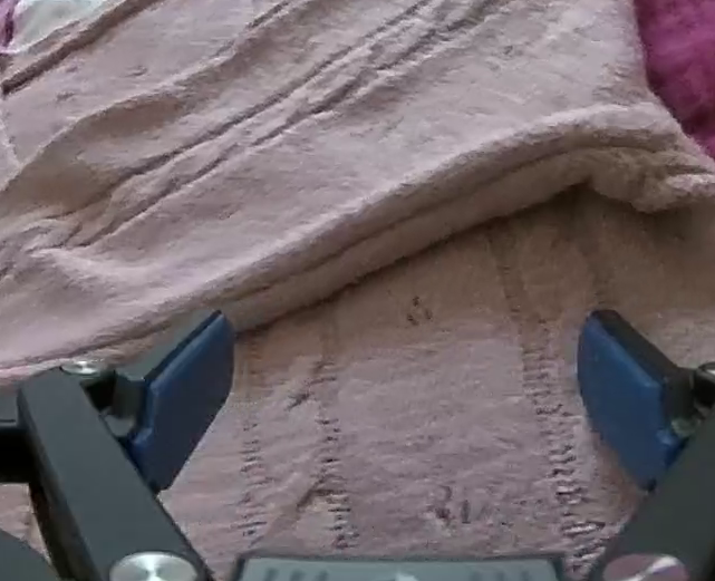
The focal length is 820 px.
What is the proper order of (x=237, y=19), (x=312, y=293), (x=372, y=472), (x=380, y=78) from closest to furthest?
(x=372, y=472) → (x=312, y=293) → (x=380, y=78) → (x=237, y=19)

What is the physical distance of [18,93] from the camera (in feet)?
1.290

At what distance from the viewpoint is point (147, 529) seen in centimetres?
6.9

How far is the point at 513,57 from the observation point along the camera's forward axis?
22.5cm

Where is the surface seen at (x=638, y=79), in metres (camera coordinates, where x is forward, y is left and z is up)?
(0.195, -0.070, 0.051)

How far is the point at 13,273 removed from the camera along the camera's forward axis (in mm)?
295

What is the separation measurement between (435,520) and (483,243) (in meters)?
0.069

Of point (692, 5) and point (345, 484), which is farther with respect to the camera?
point (692, 5)

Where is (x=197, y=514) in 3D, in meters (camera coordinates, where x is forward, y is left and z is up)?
(0.194, 0.038, -0.055)

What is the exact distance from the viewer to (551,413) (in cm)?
16.6

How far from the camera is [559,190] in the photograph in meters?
0.192

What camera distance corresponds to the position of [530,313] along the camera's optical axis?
18.2cm

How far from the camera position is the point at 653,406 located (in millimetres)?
97

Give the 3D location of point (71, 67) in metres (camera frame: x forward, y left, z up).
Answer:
(0.381, 0.141, 0.104)

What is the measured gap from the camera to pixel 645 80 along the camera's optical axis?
0.195 m

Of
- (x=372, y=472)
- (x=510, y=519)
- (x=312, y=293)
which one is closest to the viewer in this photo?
(x=510, y=519)

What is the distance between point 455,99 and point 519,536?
12.7 cm

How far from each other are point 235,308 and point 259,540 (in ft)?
0.217

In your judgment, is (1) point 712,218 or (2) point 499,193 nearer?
(1) point 712,218

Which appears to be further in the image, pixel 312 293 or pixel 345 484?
pixel 312 293

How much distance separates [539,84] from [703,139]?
46 mm

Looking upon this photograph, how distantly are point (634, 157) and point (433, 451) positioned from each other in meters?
0.079

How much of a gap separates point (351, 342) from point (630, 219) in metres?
0.072
